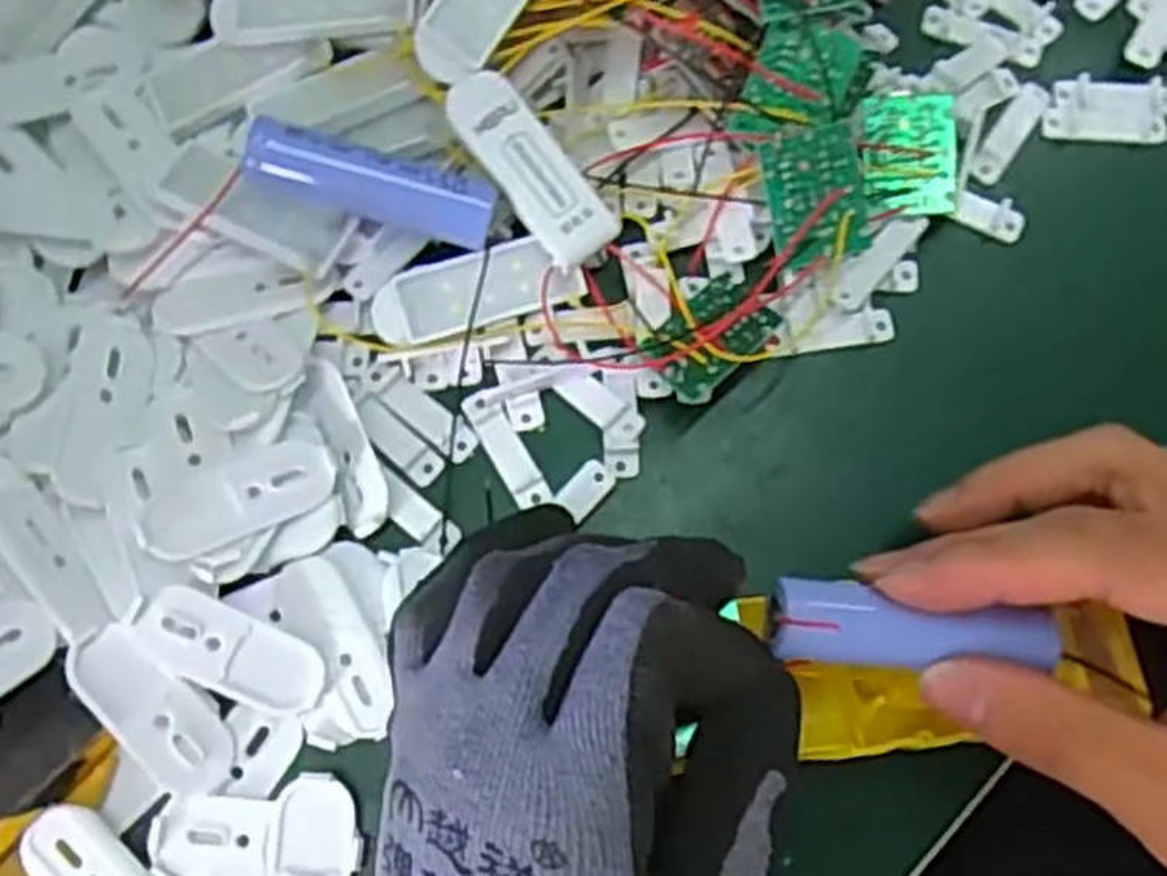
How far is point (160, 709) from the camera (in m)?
0.26
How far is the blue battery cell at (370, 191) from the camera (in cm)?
28.2
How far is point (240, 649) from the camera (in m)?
0.27
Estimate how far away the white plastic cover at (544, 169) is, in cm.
28.8
